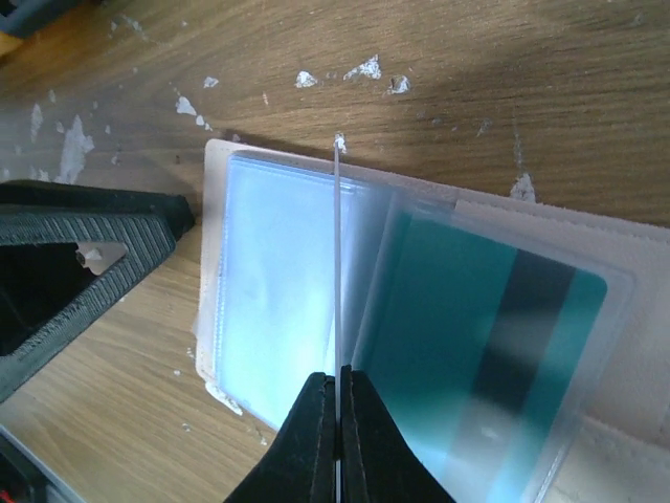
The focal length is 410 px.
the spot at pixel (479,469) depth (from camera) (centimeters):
11.2
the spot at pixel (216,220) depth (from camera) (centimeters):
16.9
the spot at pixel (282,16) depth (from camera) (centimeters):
13.9
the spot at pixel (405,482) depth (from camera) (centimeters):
5.2
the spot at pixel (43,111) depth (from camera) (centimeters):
25.7
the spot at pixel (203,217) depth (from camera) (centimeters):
17.6
